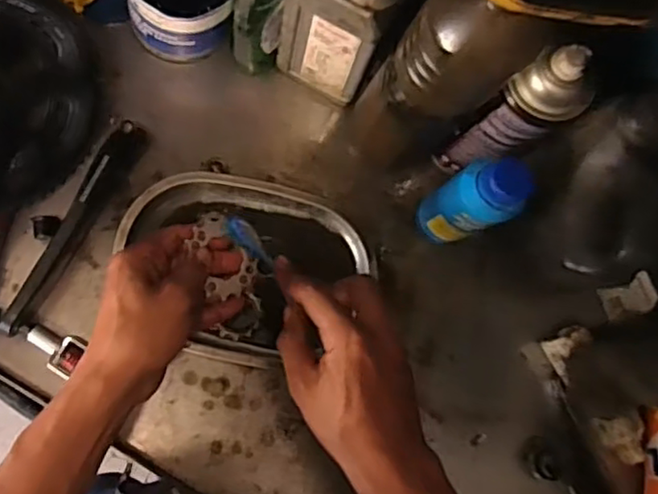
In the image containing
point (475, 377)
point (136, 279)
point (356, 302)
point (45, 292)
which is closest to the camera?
point (136, 279)

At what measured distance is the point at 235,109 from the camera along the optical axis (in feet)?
1.967

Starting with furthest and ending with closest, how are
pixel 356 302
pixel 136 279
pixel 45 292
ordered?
pixel 45 292 → pixel 356 302 → pixel 136 279

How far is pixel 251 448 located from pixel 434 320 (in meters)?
0.197

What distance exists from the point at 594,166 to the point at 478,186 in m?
0.075

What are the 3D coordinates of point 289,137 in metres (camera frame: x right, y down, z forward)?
(-0.040, -0.105, 0.610)

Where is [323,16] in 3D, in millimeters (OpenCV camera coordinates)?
(-6, -174, 485)

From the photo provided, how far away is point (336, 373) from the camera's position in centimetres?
42.5

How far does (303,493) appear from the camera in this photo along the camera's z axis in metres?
0.545

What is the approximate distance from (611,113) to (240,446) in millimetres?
377

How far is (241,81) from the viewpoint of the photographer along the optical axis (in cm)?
60.2

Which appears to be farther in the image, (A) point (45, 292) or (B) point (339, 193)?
(B) point (339, 193)

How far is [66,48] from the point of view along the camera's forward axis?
19.74 inches

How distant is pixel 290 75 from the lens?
0.601m

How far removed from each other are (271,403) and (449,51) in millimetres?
319

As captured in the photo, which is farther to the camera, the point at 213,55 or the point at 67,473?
the point at 213,55

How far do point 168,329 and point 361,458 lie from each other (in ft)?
0.486

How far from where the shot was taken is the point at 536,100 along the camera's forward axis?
0.469 meters

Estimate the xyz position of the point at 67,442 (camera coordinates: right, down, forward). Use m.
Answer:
(-0.160, 0.120, 0.376)

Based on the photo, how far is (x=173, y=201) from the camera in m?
0.551

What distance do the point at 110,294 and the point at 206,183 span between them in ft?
0.575

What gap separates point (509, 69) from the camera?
415 mm
